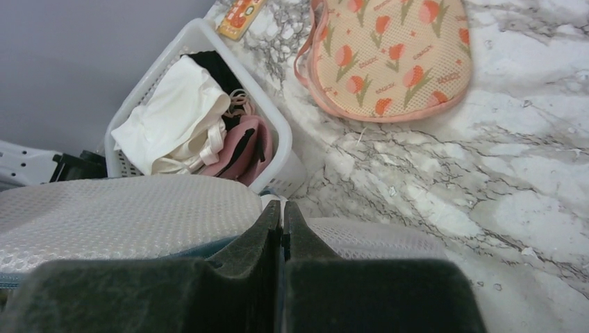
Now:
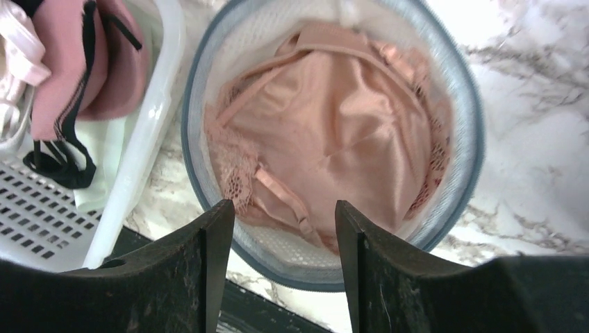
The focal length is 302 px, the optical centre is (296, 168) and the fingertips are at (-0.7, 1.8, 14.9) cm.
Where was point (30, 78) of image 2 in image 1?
[206, 160]
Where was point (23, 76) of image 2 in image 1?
[203, 157]
